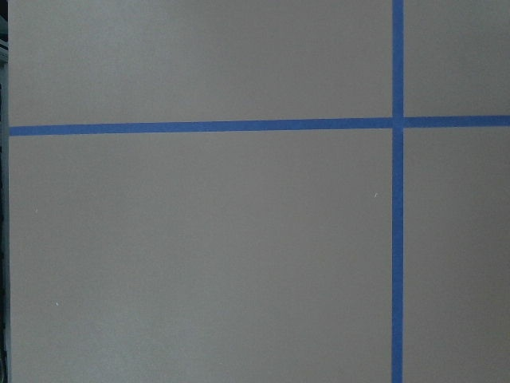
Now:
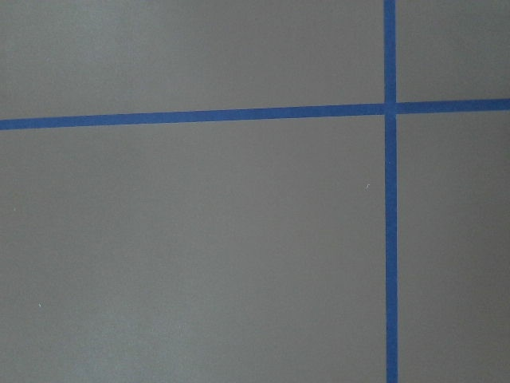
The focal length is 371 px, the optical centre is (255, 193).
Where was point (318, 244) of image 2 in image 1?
[327, 250]
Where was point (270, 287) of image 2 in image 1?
[280, 291]
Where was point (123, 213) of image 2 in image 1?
[140, 217]
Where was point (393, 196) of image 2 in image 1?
[399, 206]
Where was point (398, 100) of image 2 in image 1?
[405, 115]
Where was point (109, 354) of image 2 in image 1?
[123, 353]
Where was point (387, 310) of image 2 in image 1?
[393, 316]
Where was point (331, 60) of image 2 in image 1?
[342, 76]
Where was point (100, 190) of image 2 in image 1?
[119, 194]
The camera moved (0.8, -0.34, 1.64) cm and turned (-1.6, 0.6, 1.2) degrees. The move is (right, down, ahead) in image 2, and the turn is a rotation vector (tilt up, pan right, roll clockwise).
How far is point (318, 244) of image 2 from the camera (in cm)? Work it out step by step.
Match in image 1: (327, 250)
Lens distortion: small
Corrected for the turn = (327, 250) rotated by (1.6, -0.6, -1.2) degrees = (324, 238)
Parallax in x = 324 − 318 = 6 px, too small to triangulate
Depth by eye ≈ 33.6 cm
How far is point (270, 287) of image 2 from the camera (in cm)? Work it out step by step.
Match in image 1: (280, 291)
Lens distortion: small
Corrected for the turn = (280, 291) rotated by (1.6, -0.6, -1.2) degrees = (278, 279)
Parallax in x = 278 − 270 = 8 px, too small to triangulate
Depth by eye ≈ 34.3 cm
